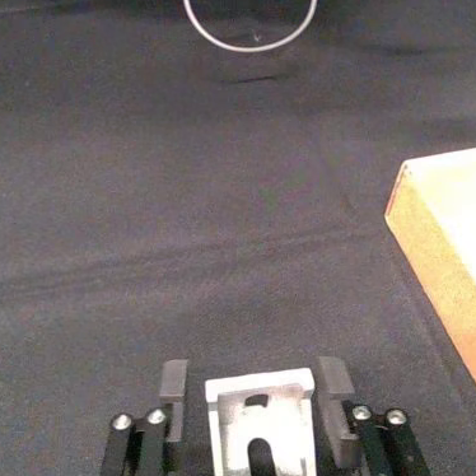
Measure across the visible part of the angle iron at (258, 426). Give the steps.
True span ≈ 3.5 cm
Opposite edges: (209, 427), (312, 425)
Span in pixels = √((312 − 209)² + (427 − 425)²) = 103 px
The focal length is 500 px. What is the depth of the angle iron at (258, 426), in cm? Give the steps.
Depth = focal length × true span / span in pixels = 500 × 3.5 / 103 = 17.0 cm
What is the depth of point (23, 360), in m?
0.21
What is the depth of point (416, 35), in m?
0.37
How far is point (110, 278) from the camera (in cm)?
23.5
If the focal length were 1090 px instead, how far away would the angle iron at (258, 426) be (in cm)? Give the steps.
Depth = focal length × true span / span in pixels = 1090 × 3.5 / 103 = 37.0 cm
